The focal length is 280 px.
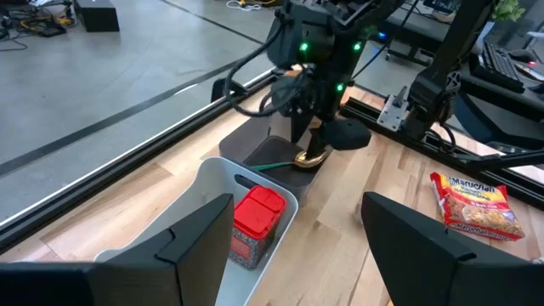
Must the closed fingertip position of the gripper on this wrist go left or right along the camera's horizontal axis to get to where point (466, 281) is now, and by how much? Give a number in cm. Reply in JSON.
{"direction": "right", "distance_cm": 3.0}

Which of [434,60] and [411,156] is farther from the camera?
[411,156]

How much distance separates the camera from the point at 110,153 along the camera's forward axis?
1618 mm

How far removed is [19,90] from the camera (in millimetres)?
1879

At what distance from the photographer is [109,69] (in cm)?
228.6

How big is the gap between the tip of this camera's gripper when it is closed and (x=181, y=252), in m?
0.056

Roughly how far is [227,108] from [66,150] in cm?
147.3

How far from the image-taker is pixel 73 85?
2.031 m

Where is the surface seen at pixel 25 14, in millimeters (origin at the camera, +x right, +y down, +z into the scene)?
(-2232, -1264, 2453)

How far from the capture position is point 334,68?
366 mm

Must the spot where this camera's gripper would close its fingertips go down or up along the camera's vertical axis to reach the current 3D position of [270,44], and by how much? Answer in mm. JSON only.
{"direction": "up", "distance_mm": 162}

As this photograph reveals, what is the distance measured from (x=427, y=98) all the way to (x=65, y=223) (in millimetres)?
641

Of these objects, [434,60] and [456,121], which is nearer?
[434,60]

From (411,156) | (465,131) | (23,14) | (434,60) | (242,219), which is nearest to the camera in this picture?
(242,219)

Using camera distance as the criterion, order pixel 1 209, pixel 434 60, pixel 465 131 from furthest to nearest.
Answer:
pixel 465 131
pixel 1 209
pixel 434 60

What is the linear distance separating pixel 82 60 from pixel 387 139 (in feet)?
8.607

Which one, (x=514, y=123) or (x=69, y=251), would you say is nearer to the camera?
(x=69, y=251)

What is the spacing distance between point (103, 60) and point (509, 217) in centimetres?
283.2

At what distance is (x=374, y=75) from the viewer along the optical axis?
3090 mm

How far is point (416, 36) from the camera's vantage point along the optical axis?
1009 millimetres

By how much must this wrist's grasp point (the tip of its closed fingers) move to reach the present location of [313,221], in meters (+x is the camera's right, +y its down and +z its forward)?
(0.049, 0.082, 0.314)

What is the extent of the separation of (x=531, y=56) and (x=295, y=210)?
1.498 metres

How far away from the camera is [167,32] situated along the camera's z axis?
119.62 inches

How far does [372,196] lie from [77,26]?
3534mm

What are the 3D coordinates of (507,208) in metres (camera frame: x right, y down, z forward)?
(0.420, 0.095, 0.490)

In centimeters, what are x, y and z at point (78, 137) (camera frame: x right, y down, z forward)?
(-119.9, -11.2, 166.9)

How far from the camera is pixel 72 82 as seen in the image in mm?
2063
